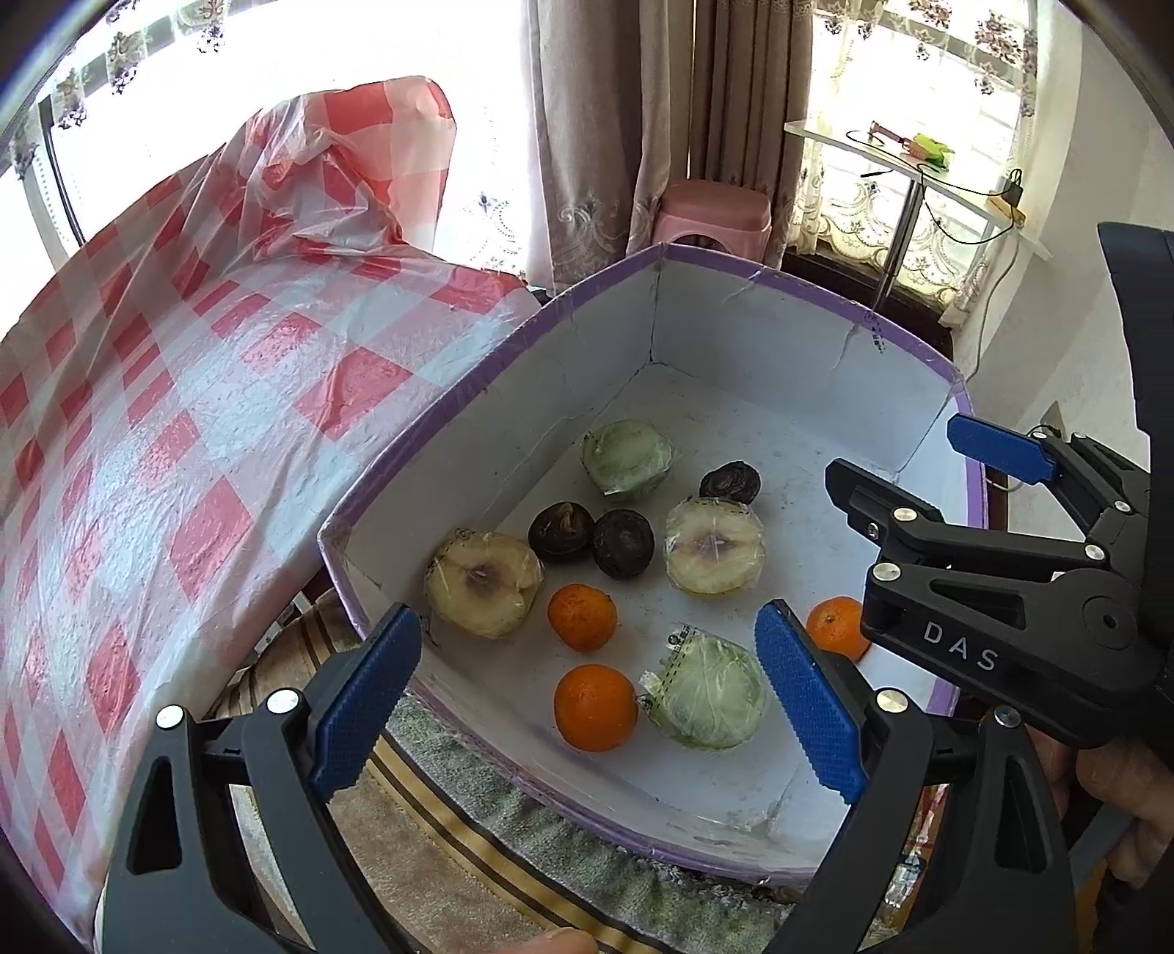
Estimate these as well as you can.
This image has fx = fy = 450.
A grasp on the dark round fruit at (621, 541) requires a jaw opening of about 1.5 in.
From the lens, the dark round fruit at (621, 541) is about 10.2 in away.
